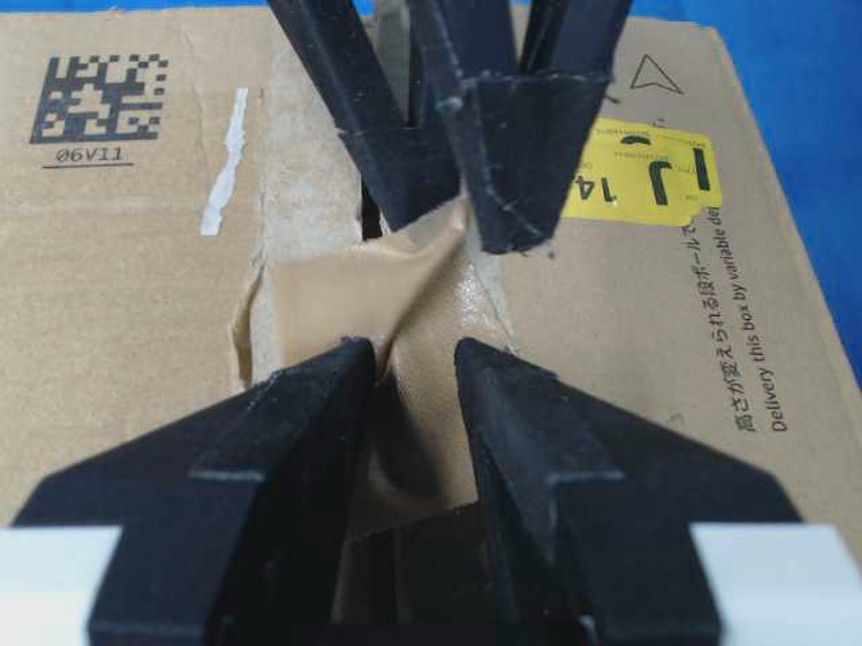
[request] The square code less wide than 57 mm?
1: Yes
2: No
[reply] 1
[request] Guess how far the square code is from the lens.
1: 216 mm
2: 385 mm
[reply] 1
